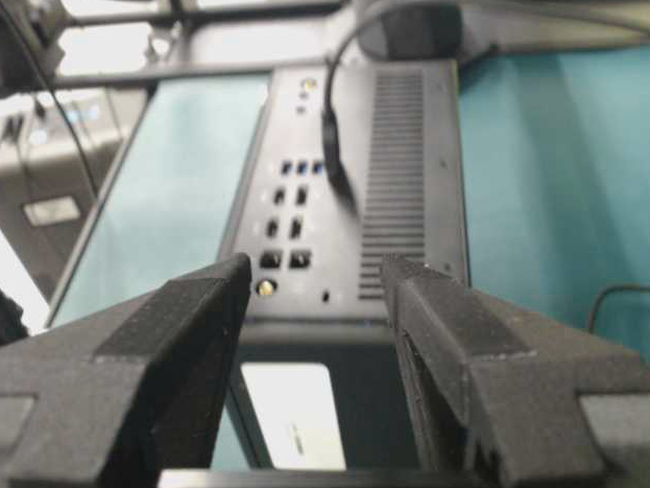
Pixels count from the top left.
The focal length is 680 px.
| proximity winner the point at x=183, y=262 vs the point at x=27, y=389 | the point at x=27, y=389 |
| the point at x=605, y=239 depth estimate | 55.9 centimeters |
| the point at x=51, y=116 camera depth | 117.8 centimeters |
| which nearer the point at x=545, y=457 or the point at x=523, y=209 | the point at x=545, y=457 |
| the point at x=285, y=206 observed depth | 33.9 centimeters |
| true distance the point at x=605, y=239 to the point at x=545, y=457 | 53.2 centimeters |
